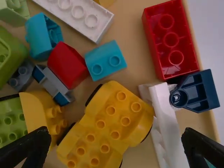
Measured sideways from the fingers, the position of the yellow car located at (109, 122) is 0.6 cm to the left.
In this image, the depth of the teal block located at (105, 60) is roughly 11.7 cm.
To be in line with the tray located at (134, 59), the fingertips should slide 2.0 cm to the right.
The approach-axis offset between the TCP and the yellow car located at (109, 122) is 2.8 cm.
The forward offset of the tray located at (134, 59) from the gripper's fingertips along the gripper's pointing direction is 7.0 cm.
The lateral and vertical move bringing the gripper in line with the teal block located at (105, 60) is 0.8 cm to the left and 4.0 cm up.
